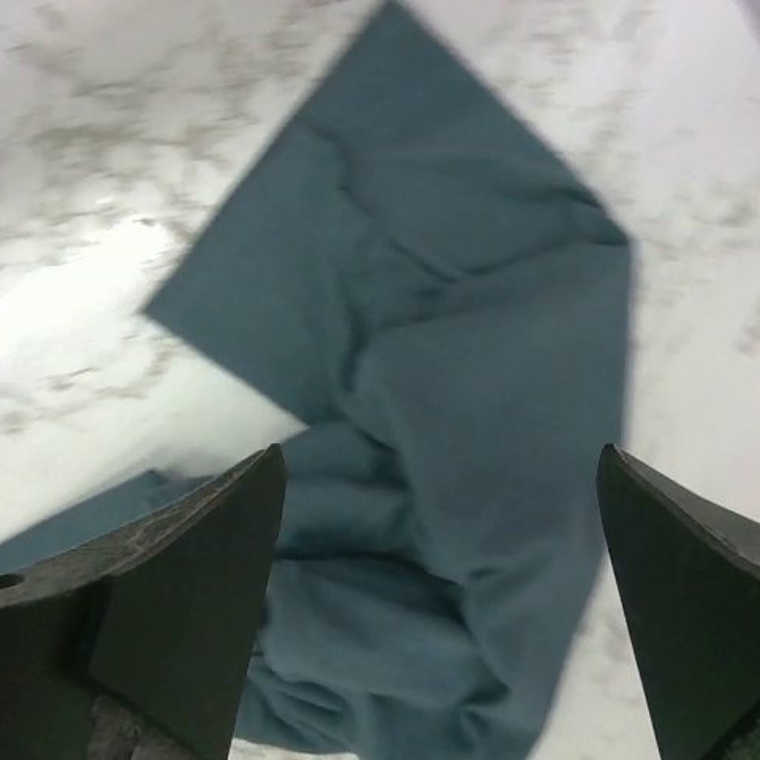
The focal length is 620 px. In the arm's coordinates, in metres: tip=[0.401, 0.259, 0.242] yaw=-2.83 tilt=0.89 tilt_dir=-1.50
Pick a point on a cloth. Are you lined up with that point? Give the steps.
Cloth: at (412, 277)
Where the gripper would land if lowered vertically: (341, 415)
Gap right in the image: about 0.043 m
Gap up in the image: about 0.080 m
Image right, in the arm's axes = (cos(yaw), sin(yaw)) = (cos(-2.83), sin(-2.83)) = (-0.952, -0.307)
Image up, in the arm's axes = (-sin(yaw), cos(yaw)) = (0.307, -0.952)
Move = gap right * image right + gap up * image up = 0.043 * (-0.952, -0.307) + 0.080 * (0.307, -0.952) = (-0.016, -0.089) m
New position = tip + move = (0.401, 0.259) + (-0.016, -0.089) = (0.385, 0.170) m
Distance to move = sqrt((-0.016)^2 + (-0.089)^2) = 0.090 m
Lined up (within 0.02 m)? 0.090 >= 0.02, so no
